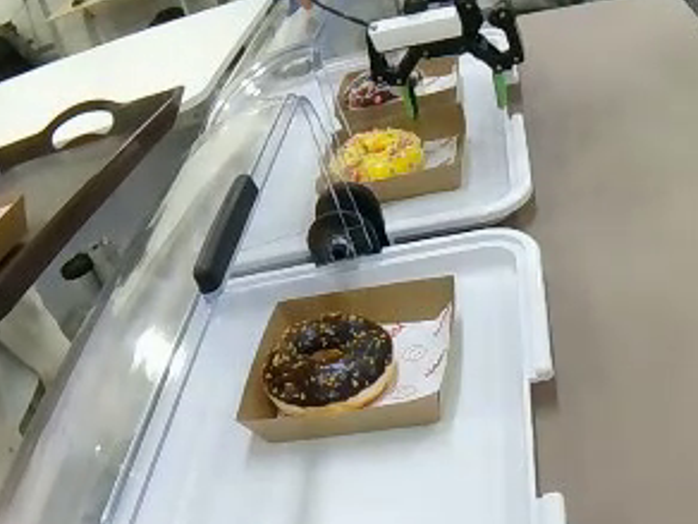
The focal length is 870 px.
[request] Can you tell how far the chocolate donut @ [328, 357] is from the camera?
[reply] It's about 593 millimeters away.
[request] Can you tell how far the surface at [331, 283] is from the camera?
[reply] It's about 687 millimeters away.
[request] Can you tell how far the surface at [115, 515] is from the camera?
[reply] It's about 317 millimeters away.
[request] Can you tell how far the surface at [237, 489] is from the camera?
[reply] It's about 550 millimeters away.
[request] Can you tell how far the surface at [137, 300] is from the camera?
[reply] It's about 425 millimeters away.
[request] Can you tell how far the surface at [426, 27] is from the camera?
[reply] It's about 691 millimeters away.
